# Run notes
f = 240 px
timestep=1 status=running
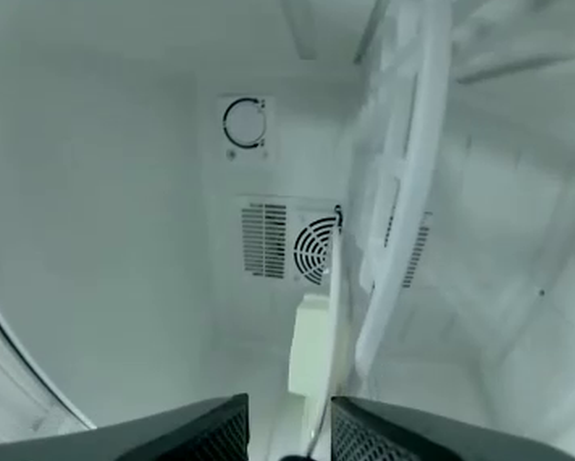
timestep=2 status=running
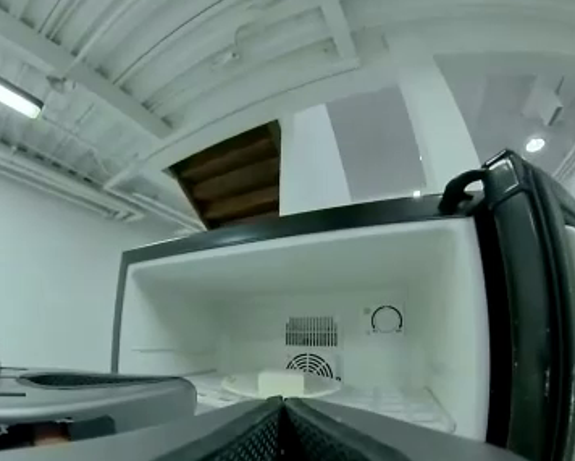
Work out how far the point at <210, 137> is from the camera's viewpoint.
About 2669 mm.
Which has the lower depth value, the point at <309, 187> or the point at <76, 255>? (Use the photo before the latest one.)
The point at <76, 255>.
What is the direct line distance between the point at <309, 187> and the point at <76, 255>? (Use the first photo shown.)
About 223 mm.
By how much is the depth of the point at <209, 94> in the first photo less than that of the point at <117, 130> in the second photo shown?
2400 mm.
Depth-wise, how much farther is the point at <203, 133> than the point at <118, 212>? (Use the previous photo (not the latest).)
About 81 mm.
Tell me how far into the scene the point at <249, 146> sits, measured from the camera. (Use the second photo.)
About 2874 mm.
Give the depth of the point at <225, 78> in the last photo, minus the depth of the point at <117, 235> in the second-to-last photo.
2121 mm.
